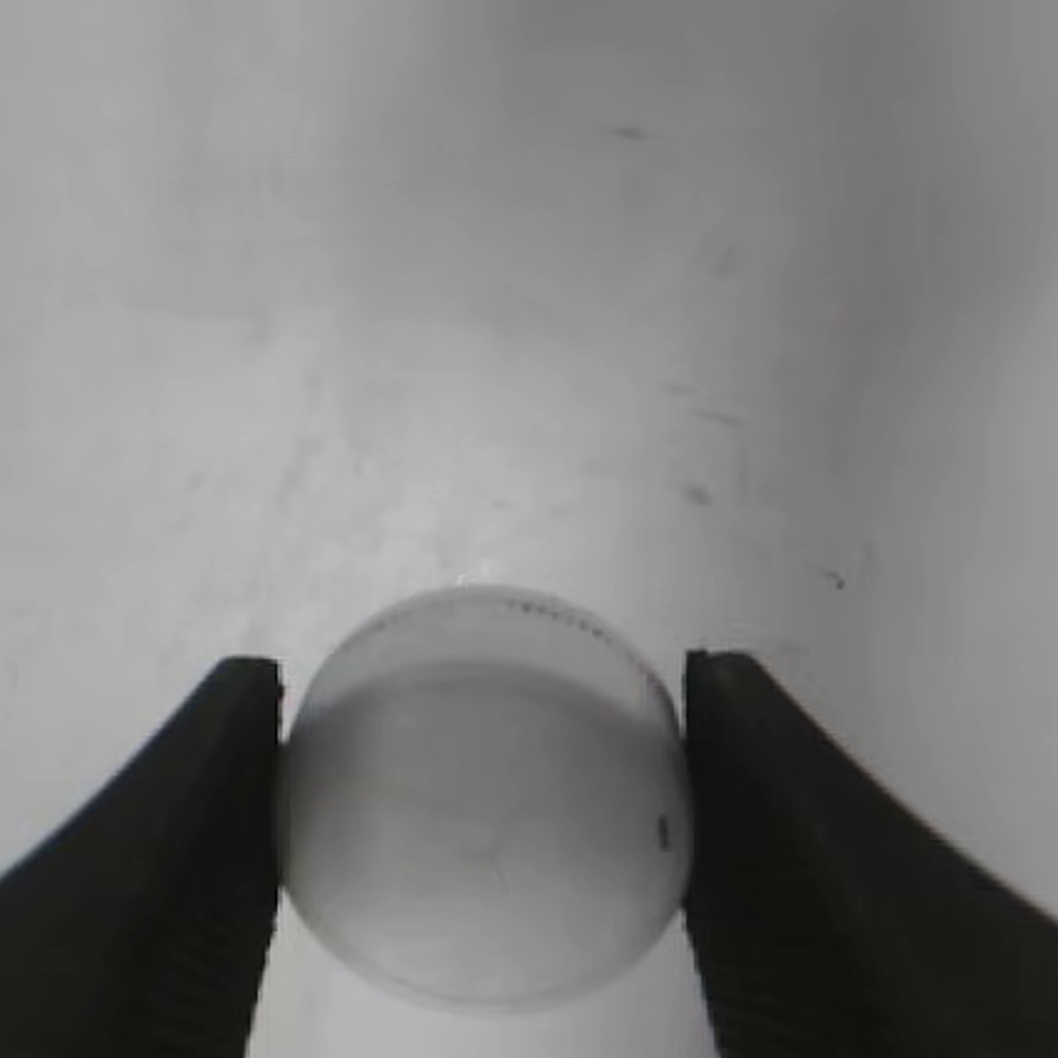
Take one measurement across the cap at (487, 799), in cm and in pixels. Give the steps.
True size ≈ 3.7 cm
Opposite edges: (281, 799), (687, 799)
Size in pixels = 687 - 281 = 406 px
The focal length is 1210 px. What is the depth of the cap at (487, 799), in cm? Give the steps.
Distance from the camera = focal length * true size / size in pixels = 1210 * 3.7 / 406 = 11.0 cm
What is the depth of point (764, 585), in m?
0.22
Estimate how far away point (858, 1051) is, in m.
0.07
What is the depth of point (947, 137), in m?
0.20
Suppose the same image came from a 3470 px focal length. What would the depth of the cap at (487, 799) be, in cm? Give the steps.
Distance from the camera = focal length * true size / size in pixels = 3470 * 3.7 / 406 = 31.6 cm
